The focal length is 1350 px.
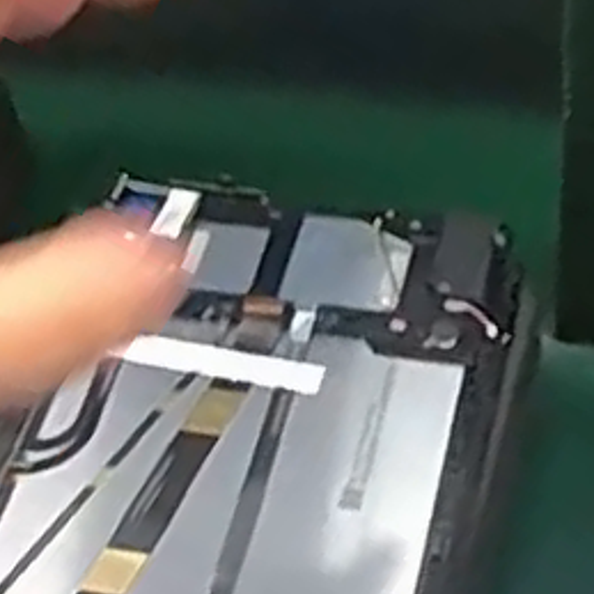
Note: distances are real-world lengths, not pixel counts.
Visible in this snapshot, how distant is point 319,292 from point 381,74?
0.891 feet

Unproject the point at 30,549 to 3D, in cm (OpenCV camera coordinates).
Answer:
(-7.9, 7.6, 40.8)

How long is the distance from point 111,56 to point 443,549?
379 mm

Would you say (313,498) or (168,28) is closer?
(313,498)

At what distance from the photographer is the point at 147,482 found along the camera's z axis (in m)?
0.419

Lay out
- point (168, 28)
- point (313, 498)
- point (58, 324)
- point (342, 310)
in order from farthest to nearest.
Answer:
point (168, 28), point (342, 310), point (313, 498), point (58, 324)

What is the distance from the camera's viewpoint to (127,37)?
68.5 centimetres

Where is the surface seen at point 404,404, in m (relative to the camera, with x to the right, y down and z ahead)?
(0.034, 0.034, 0.426)

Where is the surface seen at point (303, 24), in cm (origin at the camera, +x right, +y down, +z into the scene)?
(0.4, -13.9, 70.2)

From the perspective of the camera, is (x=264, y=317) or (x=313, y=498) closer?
(x=313, y=498)

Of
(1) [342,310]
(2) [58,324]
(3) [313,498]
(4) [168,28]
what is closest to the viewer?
(2) [58,324]

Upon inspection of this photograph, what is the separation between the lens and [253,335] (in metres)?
0.450

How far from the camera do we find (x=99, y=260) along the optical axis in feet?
0.717

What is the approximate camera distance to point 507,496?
478 mm

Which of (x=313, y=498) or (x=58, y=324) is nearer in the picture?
(x=58, y=324)

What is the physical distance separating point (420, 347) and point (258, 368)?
0.175 ft

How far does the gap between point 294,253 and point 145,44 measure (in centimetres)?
25.6

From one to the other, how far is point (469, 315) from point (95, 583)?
14.6cm

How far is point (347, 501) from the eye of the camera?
40.5 cm

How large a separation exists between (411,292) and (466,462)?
67 mm

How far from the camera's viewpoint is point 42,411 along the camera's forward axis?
43.8 centimetres

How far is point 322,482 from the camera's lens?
410 millimetres

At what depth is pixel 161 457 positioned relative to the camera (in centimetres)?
42.5
